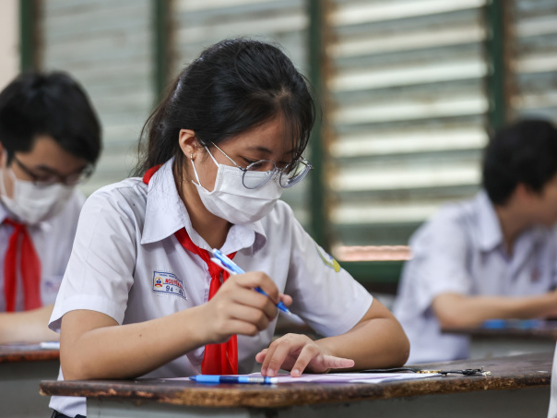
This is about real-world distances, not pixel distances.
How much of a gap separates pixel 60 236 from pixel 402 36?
293 cm

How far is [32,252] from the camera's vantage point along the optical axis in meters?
5.13

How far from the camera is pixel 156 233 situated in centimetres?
307

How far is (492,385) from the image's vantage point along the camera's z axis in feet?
8.49

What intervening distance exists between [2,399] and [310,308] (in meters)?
0.75

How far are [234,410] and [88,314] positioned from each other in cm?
69

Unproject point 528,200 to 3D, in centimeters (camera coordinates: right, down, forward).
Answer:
(99, -3, 619)

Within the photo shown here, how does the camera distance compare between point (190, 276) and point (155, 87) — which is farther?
point (155, 87)

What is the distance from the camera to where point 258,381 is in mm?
2342

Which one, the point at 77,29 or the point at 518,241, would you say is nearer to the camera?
the point at 518,241

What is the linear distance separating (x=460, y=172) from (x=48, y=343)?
151 inches

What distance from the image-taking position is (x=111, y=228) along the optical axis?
2.94 metres

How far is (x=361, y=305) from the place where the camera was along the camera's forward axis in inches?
138

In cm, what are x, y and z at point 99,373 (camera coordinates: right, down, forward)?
(-29, 27, 255)

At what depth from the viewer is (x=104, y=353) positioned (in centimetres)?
254

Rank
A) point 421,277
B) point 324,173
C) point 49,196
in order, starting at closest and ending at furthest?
point 49,196 → point 421,277 → point 324,173

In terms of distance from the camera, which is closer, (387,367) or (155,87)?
(387,367)

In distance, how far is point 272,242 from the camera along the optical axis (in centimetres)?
346

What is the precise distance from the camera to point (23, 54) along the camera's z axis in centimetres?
977

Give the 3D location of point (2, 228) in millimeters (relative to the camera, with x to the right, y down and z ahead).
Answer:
(-897, 63, 5067)

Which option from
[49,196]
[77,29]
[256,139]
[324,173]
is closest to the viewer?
[256,139]

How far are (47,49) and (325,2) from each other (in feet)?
8.03

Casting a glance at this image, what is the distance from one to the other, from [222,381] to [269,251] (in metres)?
1.07
